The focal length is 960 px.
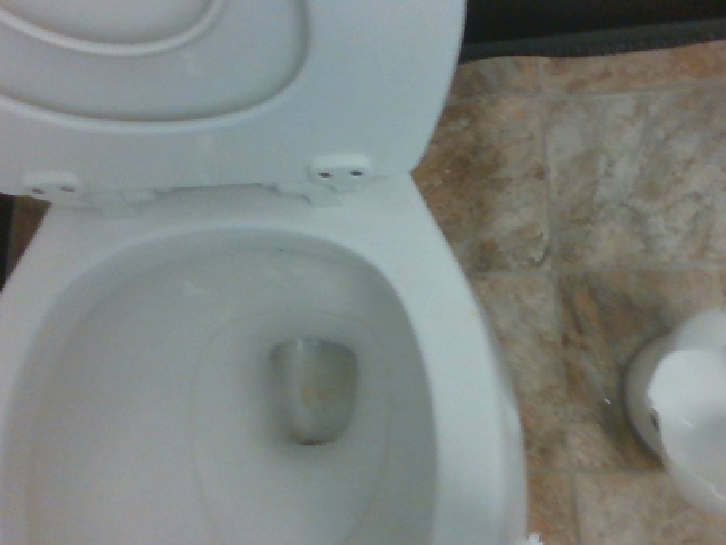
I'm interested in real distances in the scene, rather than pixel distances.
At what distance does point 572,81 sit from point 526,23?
80 mm

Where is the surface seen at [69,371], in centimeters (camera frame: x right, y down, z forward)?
(-20.2, 6.8, 68.2)

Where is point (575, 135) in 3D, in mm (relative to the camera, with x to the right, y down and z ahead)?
(225, -145, 1008)

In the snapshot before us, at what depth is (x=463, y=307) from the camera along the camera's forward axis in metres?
0.601

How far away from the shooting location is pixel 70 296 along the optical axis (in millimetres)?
641

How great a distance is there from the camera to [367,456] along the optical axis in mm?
738

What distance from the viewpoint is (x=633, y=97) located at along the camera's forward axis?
1.006 metres

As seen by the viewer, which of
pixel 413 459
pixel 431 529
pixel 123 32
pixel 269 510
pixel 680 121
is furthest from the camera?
pixel 680 121

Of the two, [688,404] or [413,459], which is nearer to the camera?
[413,459]

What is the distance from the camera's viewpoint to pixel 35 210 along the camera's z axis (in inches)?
40.82

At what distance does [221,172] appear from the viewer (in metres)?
0.571

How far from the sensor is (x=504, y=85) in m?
1.035

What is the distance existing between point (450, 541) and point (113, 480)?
0.281m

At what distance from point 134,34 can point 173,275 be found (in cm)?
23.4

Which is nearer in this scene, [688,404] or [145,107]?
[145,107]

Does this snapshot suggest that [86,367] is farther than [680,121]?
No

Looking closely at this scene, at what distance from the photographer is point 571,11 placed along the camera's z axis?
1.004 meters

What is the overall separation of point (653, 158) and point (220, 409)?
0.511 m

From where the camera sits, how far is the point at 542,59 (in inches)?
40.74

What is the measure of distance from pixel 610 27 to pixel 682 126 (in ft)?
0.441

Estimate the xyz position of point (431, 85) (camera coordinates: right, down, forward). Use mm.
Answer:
(36, -98, 503)

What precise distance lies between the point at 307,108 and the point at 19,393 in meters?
0.284

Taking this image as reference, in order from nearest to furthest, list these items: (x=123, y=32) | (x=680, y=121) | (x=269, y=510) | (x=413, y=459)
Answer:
1. (x=123, y=32)
2. (x=413, y=459)
3. (x=269, y=510)
4. (x=680, y=121)
